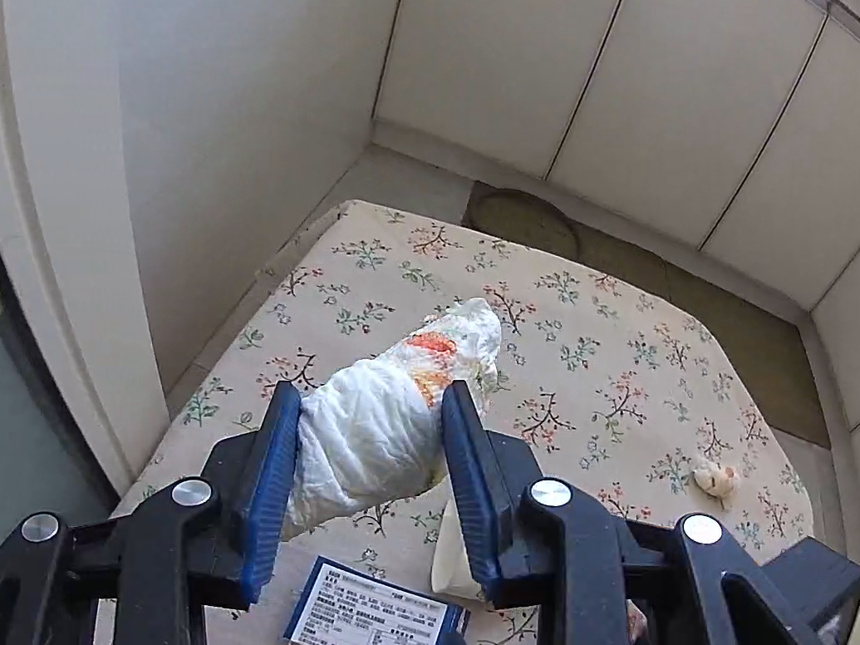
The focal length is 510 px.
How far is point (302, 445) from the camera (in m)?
0.113
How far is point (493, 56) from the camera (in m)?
0.913
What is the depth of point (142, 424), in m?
0.312
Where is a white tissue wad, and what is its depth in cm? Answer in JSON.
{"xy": [367, 431], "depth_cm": 11.7}
